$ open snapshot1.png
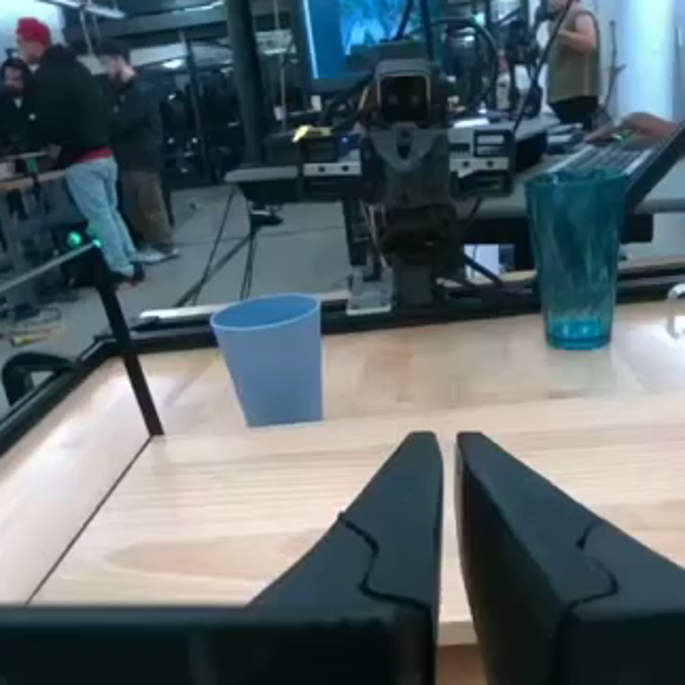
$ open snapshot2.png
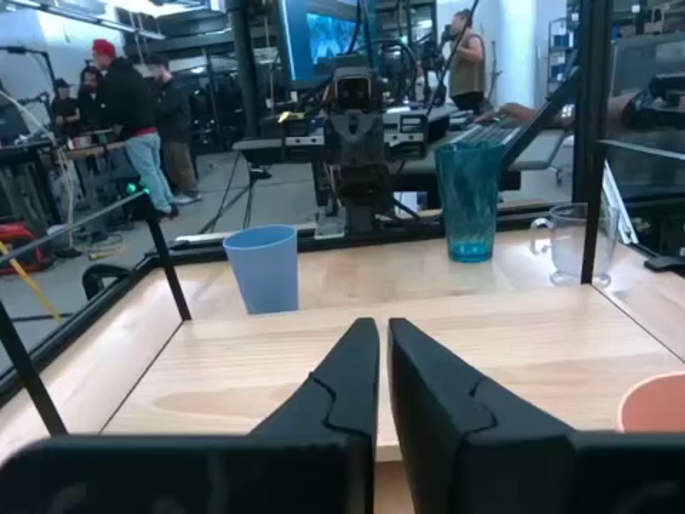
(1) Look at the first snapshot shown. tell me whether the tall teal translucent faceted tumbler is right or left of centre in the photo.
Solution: right
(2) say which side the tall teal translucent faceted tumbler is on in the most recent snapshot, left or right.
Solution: right
